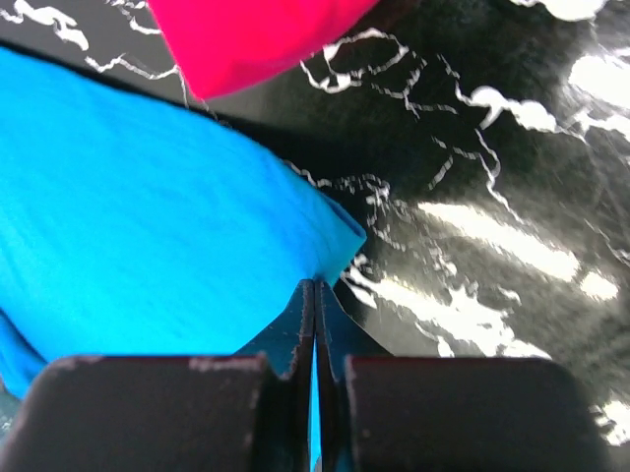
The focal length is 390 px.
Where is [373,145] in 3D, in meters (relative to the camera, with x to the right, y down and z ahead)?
(0.023, -0.040, 0.161)

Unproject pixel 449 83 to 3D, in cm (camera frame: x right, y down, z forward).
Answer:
(4.7, -5.6, 13.7)

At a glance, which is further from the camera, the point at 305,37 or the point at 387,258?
the point at 387,258

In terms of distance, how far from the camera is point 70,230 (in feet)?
0.99

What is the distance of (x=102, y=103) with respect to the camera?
0.710 feet

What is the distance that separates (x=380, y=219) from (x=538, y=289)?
0.240 ft

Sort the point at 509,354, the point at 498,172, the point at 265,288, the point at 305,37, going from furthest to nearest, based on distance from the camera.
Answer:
the point at 265,288, the point at 509,354, the point at 498,172, the point at 305,37

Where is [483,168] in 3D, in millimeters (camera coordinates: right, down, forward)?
(63, -27, 147)

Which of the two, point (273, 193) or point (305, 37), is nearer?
point (305, 37)

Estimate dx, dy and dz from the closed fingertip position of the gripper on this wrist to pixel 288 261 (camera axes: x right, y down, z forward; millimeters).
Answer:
(-15, -8, 63)

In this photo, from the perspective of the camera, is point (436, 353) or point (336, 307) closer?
point (336, 307)

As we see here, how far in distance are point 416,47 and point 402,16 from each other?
12 mm

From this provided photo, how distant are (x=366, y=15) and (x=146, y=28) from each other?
0.361 feet

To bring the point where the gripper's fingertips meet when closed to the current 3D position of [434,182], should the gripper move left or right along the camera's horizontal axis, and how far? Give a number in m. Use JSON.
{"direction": "right", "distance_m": 0.049}

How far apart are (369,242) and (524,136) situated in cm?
8.0

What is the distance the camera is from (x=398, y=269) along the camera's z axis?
0.19 m

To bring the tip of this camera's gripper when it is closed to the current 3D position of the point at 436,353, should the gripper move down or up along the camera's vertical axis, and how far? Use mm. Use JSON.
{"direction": "down", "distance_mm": 41}

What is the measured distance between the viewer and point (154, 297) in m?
0.30

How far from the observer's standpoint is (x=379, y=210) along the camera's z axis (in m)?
0.18

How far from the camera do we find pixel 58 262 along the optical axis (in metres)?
0.34

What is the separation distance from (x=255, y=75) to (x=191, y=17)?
24mm

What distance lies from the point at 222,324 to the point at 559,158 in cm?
22.7

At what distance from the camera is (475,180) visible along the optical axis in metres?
0.15

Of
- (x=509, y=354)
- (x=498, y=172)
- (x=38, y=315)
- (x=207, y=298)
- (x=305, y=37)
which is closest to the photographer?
(x=305, y=37)

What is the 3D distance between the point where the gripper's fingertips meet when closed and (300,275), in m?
0.07

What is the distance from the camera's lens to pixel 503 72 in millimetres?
128

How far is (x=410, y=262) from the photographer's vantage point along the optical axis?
0.597 feet
